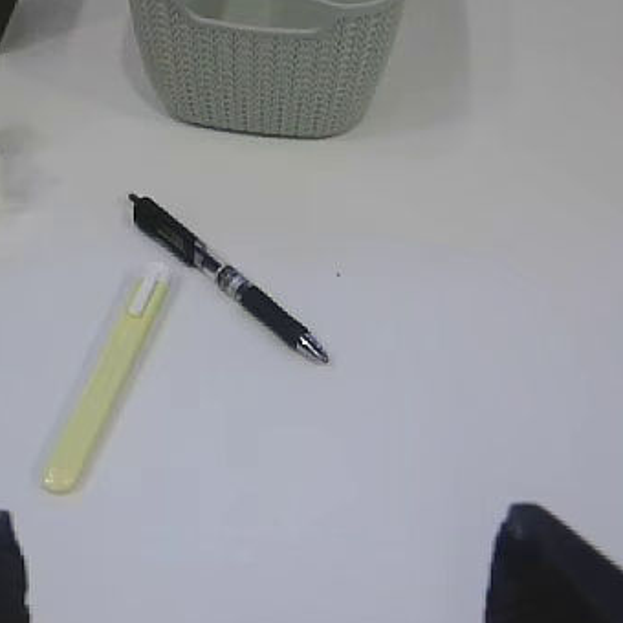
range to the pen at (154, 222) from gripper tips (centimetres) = 36.0
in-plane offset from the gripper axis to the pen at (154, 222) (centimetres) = left by 4.4 and down by 6.2
